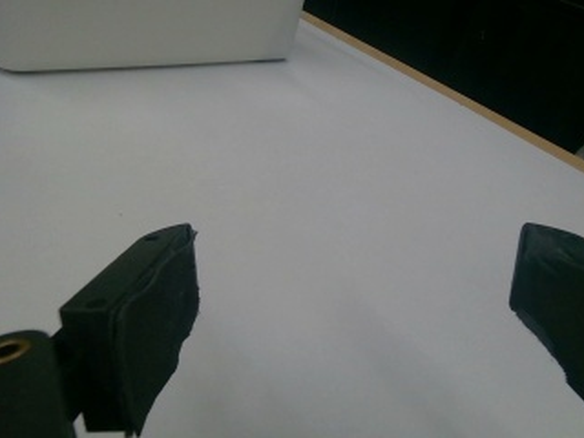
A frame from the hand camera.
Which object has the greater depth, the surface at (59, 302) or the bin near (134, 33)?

The bin near (134, 33)

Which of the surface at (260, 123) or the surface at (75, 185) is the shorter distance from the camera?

The surface at (75, 185)

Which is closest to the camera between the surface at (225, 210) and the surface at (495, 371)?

The surface at (495, 371)

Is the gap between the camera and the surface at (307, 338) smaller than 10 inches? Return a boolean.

True

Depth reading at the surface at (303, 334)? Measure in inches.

7.0 inches

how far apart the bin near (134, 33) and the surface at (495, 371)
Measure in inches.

13.3 inches

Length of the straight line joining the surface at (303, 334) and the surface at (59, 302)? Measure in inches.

4.0 inches

